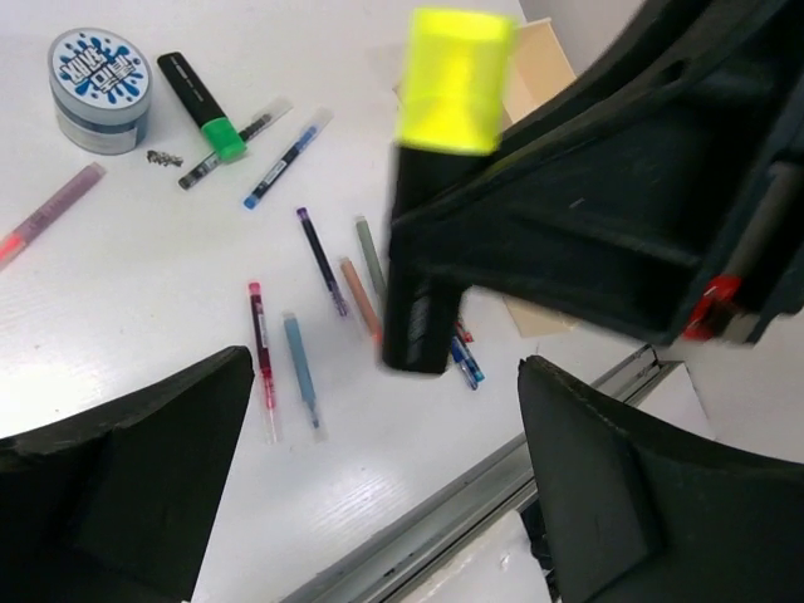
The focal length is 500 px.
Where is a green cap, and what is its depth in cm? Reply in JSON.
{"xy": [219, 131], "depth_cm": 42.9}
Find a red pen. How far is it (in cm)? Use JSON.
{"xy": [258, 317], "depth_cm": 43.4}
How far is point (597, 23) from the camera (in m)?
0.690
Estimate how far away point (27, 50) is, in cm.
38.5
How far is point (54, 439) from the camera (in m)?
0.078
